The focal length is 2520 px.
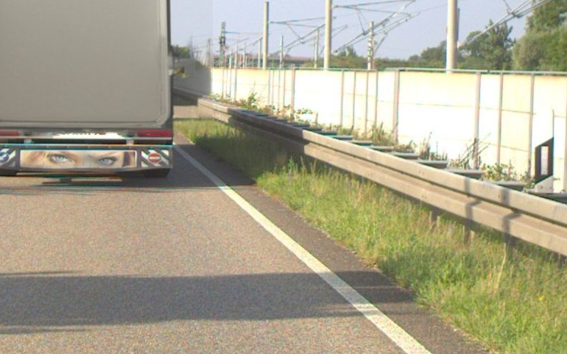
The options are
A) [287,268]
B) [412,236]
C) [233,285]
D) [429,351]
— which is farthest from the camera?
[412,236]

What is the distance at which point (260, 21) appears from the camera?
30.2m

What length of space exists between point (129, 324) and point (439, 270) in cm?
318

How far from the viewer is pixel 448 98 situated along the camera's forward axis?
78534mm

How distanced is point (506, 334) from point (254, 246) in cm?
787

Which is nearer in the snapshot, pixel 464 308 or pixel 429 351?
pixel 429 351

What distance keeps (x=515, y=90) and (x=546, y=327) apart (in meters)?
59.9

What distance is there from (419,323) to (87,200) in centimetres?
1339

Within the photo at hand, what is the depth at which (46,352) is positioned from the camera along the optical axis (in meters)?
13.4

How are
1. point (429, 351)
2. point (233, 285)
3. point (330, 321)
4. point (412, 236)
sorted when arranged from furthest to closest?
1. point (412, 236)
2. point (233, 285)
3. point (330, 321)
4. point (429, 351)

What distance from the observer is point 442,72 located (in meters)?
78.8

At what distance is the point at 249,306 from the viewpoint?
53.0 ft

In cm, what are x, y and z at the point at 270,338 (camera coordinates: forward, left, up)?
(1420, 7, -90)

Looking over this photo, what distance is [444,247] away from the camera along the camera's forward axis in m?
20.5

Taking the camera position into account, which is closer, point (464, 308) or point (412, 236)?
point (464, 308)

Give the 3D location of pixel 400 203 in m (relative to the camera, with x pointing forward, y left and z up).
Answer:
(24.65, -1.14, -0.25)

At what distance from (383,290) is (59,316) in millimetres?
2985

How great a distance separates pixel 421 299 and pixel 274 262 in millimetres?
3034

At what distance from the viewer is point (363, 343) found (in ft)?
46.3

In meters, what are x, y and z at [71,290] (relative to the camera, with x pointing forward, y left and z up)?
(17.20, 1.44, -0.77)

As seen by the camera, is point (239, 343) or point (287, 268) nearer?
point (239, 343)

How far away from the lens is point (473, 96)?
77.1 meters

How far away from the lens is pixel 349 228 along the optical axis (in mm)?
22778
